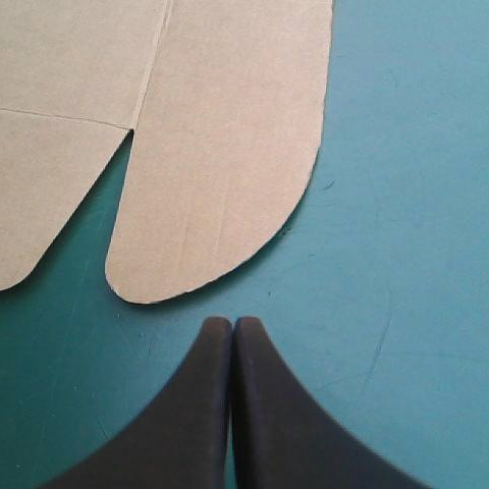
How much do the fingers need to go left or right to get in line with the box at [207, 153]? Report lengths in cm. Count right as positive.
-1.2
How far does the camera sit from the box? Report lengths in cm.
26.2
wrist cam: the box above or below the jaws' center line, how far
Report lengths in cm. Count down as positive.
-1.4
